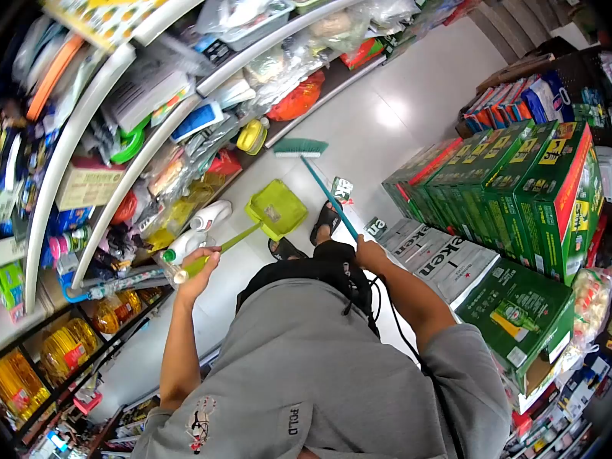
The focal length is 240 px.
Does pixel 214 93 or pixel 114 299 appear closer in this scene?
pixel 214 93

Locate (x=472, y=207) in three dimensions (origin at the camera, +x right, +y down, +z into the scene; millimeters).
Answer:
(519, -68, 604)

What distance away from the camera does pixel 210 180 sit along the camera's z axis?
3.444ft

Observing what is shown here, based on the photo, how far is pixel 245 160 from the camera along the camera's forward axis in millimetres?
1166

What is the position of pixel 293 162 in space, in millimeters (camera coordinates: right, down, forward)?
(-69, -359, 1243)

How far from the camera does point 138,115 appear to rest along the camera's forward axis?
397 mm

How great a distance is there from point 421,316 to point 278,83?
2.488 ft

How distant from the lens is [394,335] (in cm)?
39.4

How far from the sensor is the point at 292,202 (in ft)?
4.179

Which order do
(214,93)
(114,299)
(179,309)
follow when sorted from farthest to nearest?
(114,299) > (214,93) > (179,309)

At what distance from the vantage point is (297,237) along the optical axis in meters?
1.323

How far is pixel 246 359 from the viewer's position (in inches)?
9.41

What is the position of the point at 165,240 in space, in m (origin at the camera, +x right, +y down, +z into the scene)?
(-0.744, 0.058, 1.099)

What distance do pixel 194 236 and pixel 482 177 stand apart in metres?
1.267

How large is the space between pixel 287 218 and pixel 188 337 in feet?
3.068

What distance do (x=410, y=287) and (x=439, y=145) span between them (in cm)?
95.6

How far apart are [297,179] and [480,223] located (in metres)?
0.937

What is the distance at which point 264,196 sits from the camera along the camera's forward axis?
49.31 inches

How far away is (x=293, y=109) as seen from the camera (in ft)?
3.150

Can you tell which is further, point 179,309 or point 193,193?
point 193,193

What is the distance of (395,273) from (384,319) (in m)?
0.110

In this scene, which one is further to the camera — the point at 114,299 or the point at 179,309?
the point at 114,299

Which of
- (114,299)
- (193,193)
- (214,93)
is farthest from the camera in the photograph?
(193,193)
